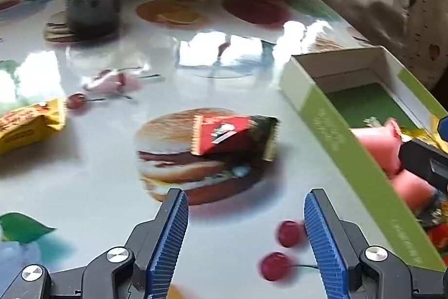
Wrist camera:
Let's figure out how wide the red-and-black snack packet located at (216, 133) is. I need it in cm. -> 2.8 centimeters.
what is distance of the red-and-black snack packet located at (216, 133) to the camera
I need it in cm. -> 22.1 centimeters.
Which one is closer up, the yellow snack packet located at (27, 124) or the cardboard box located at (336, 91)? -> The yellow snack packet.
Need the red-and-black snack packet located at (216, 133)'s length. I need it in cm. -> 6.3 centimeters.
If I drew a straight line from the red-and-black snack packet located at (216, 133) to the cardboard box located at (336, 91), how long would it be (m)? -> 0.144 meters.
